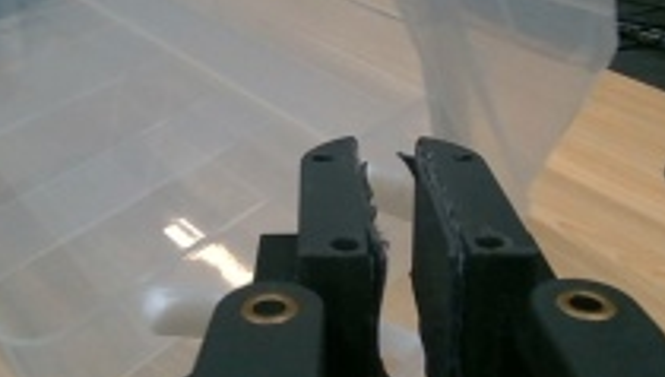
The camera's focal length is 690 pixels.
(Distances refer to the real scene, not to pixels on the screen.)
Input: Between the spot at pixel 641,362 and the spot at pixel 444,299, how far is it? A rough figure will do.
Output: 1 in
Input: Quick one: the spot at pixel 644,112 or the spot at pixel 641,362, which is farther out from the camera?
[A] the spot at pixel 644,112
[B] the spot at pixel 641,362
Output: A
Input: From the spot at pixel 650,159, how far is the spot at pixel 334,236?
[A] 6 in
[B] 10 in
[C] 3 in
[D] 17 in
Output: D
Input: How far away does the spot at pixel 337,308 sit from the point where this was shot?
[A] 3 in
[B] 2 in
Output: A
Input: For this image, determine the depth of the spot at pixel 444,299.
[A] 7 in
[B] 30 in
[C] 3 in
[D] 14 in
Output: C
